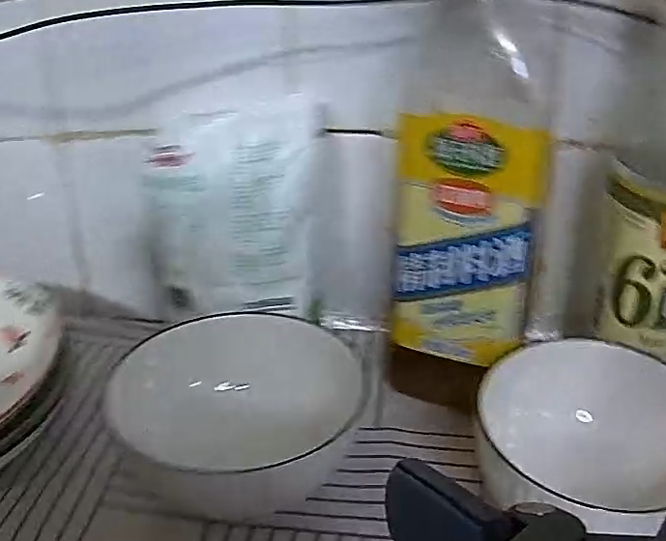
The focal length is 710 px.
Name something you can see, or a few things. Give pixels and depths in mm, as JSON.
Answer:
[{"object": "white bag", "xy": [241, 218], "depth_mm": 387}]

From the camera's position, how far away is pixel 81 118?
16.18 inches

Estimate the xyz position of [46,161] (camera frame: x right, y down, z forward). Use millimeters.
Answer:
(-179, -71, 427)

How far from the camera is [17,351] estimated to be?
0.369 meters

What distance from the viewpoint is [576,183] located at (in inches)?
15.67

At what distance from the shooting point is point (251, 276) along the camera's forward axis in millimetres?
394

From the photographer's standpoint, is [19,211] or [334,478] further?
[19,211]

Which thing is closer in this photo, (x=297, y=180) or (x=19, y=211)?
(x=297, y=180)

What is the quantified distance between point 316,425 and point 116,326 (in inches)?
6.51

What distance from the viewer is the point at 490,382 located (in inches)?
12.23

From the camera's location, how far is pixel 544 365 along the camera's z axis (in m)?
0.334

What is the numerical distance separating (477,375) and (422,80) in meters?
0.152

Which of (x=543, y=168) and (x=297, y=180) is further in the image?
(x=297, y=180)

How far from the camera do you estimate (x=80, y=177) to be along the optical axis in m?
0.430

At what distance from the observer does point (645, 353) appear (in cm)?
32.4

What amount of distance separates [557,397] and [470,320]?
58 mm

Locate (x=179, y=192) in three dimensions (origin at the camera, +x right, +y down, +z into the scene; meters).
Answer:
(-0.083, -0.043, 0.385)

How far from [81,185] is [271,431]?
205mm
